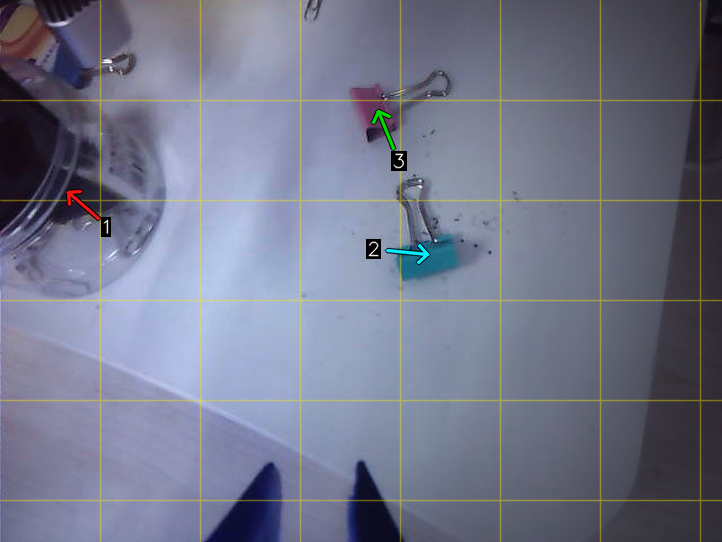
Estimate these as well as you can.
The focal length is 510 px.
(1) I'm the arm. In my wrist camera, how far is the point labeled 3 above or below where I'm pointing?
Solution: 1.6 centimetres up
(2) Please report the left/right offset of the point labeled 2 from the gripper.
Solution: 3.2 centimetres to the right
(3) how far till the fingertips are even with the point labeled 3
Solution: 19.6 centimetres
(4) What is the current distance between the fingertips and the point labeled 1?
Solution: 18.0 centimetres
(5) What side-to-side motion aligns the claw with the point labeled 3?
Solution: 1.0 centimetres to the right
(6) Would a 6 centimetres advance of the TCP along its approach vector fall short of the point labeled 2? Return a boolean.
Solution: True
